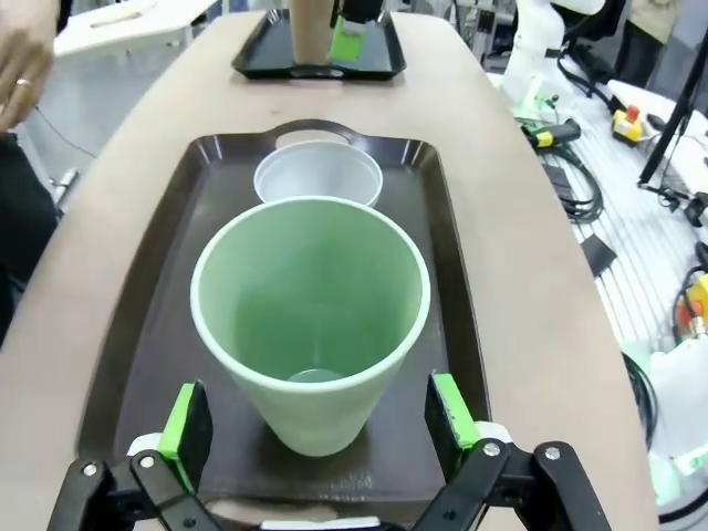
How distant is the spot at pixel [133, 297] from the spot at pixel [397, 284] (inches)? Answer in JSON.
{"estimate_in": 10.0}
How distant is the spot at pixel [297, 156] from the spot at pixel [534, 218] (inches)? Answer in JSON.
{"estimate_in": 10.6}
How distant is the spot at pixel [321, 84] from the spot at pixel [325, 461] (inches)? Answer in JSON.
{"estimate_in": 21.3}
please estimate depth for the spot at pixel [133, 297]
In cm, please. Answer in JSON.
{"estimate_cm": 30.7}
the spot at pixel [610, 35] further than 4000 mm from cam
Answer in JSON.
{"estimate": false}
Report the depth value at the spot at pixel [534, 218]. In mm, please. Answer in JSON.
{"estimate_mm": 415}
